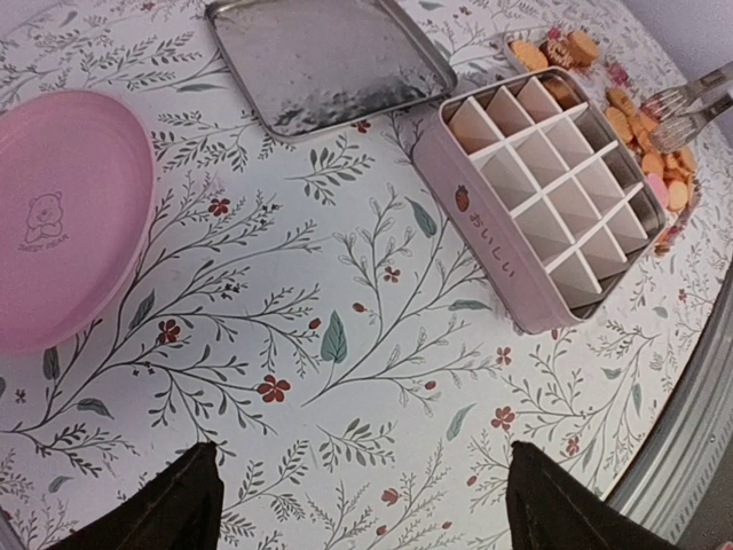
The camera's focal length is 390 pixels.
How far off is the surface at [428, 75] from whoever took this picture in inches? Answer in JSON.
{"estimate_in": 12.8}

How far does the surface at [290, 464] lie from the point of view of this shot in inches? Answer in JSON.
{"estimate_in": 8.6}

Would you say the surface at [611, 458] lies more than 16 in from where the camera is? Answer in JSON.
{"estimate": false}

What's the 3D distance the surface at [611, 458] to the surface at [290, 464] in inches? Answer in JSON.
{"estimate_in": 10.7}

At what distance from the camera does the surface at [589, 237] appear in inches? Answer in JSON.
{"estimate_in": 10.0}

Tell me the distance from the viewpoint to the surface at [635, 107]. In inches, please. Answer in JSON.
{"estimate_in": 15.7}

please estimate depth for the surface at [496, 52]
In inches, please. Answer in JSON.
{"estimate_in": 14.4}

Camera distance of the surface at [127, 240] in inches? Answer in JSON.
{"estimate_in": 8.7}

